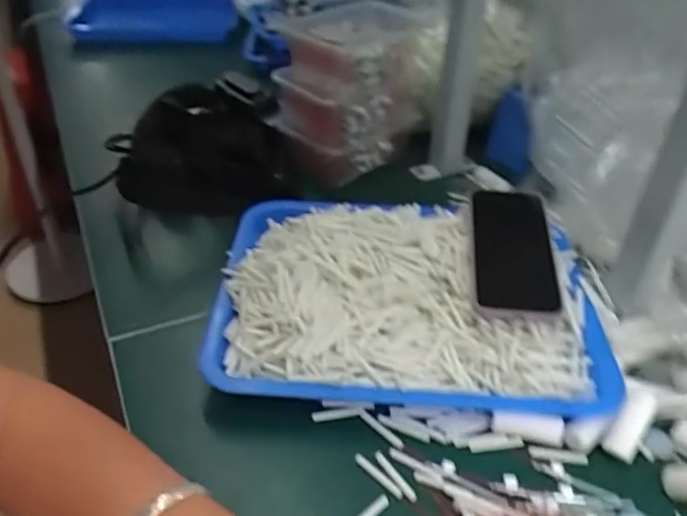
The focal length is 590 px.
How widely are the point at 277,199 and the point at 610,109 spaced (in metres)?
0.345

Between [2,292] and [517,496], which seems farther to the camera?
[2,292]

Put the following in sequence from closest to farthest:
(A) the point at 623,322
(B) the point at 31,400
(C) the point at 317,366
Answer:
(B) the point at 31,400
(C) the point at 317,366
(A) the point at 623,322

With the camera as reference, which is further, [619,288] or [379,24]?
[379,24]

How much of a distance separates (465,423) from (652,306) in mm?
211

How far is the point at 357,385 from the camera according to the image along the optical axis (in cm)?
44.6

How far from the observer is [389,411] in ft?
1.505

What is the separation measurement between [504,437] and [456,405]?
0.147ft

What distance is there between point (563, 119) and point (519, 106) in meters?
0.100

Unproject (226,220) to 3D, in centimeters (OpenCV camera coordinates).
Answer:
(-12.2, -3.9, 61.4)

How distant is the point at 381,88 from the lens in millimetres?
654

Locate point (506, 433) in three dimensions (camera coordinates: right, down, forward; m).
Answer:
(0.124, 0.134, 0.447)

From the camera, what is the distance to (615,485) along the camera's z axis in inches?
16.65

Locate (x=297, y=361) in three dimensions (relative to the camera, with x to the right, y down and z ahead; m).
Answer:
(-0.036, 0.080, 0.455)

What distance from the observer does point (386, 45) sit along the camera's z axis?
0.627 m

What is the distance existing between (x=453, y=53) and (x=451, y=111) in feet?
0.313

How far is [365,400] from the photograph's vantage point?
1.466 ft

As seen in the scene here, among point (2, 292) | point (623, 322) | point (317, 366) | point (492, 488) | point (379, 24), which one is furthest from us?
point (2, 292)

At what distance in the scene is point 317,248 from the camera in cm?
52.2

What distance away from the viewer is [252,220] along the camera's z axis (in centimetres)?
59.3

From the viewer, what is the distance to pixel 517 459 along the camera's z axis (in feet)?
1.420

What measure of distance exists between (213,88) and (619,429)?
60.9cm
